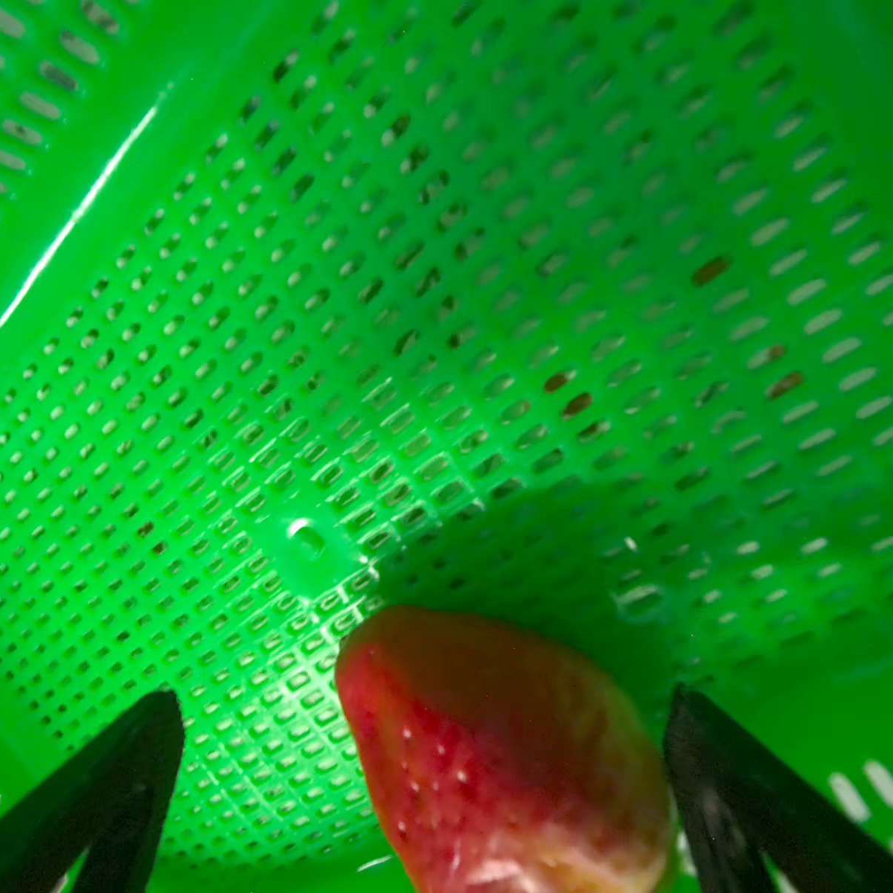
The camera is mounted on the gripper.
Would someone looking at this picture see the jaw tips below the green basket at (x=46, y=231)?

yes

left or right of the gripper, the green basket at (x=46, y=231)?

left

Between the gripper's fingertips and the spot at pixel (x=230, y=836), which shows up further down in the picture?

the spot at pixel (x=230, y=836)

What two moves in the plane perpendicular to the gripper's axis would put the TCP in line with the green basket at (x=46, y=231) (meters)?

left 0.097 / up 0.073

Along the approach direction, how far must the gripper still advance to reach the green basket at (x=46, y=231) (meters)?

0.079

